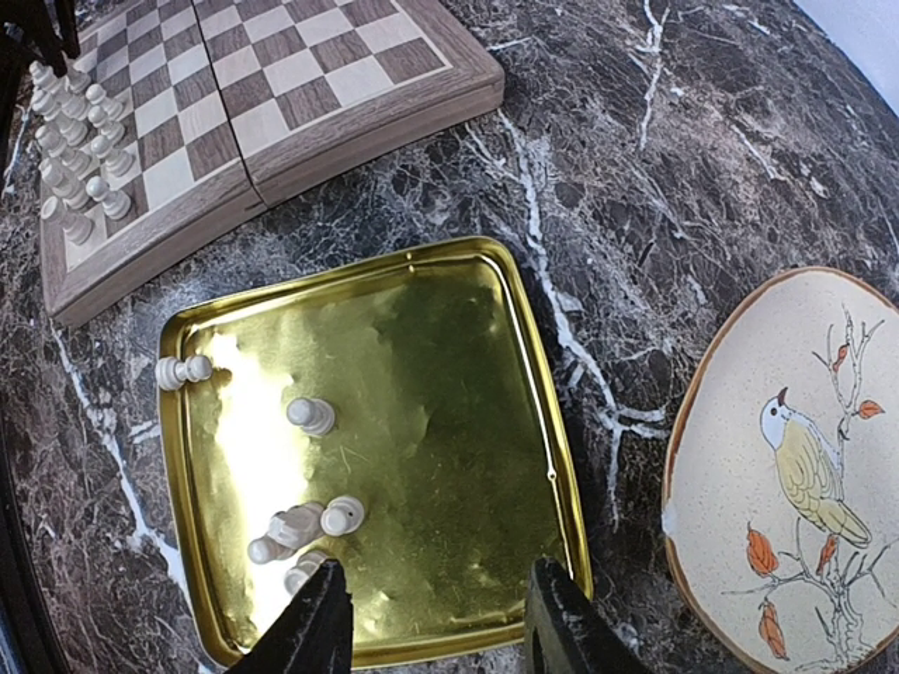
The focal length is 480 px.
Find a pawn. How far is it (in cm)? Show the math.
Pixel: (306, 413)
Edge pixels: (286, 415), (334, 419)
Size in the image = sqrt((334 - 286)^2 + (419 - 415)^2) = 48 px
Physical size: about 2.1 cm
Depth = focal length * physical size / size in the image = 480 * 2.1 / 48 = 21.0 cm
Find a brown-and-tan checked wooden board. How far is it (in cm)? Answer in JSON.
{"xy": [257, 98], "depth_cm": 23.2}
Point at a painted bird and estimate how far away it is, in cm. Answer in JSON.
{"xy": [809, 464], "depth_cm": 17.7}
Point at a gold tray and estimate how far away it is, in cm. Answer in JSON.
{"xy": [416, 340], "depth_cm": 21.3}
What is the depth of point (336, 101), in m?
0.227
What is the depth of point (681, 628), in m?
0.172
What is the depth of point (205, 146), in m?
0.226
